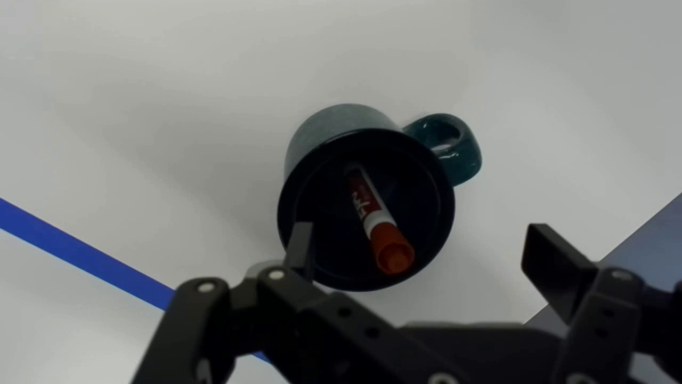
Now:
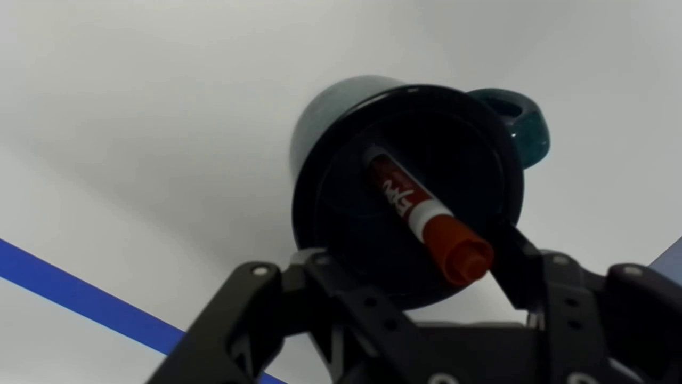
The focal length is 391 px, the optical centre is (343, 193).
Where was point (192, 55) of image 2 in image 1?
[205, 92]
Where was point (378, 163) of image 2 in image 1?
[351, 176]
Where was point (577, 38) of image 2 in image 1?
[525, 67]
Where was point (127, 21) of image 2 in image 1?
[156, 68]
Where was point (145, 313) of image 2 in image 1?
[174, 290]
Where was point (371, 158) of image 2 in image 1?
[348, 170]
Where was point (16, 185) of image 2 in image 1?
[76, 192]
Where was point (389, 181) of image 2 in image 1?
[355, 193]
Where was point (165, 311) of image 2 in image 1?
hidden
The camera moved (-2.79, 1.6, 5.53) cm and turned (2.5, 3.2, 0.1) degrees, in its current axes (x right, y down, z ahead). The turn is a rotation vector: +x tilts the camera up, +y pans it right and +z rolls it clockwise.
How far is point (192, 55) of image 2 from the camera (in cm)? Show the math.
In image 1: (205, 92)
Lens distortion: small
Without the rotation = (205, 92) rotated by (-2.5, -3.2, -0.1) degrees = (181, 108)
Disparity in y = 108 - 55 = 53 px
Pixels from centre = 108 - 193 = -85 px
Depth = (focal length × move down - pixels from centre × move ahead) / disparity = (391 × 1.6 - (-85) × 5.53) / 53 = (625.6 - (-470.05)) / 53 = 1095.65 / 53 = 20.7 cm
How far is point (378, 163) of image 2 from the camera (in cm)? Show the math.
In image 1: (351, 176)
Lens distortion: small
Without the rotation = (351, 176) rotated by (-2.5, -3.2, -0.1) degrees = (329, 193)
Disparity in x = 329 - 378 = -49 px
Pixels from centre = 329 - 343 = -14 px
Depth = (focal length × move right - pixels from centre × move ahead) / disparity = (391 × (-2.79) - (-14) × 5.53) / (-49) = (-1090.89 - (-77.42)) / (-49) = -1013.47 / (-49) = 20.7 cm
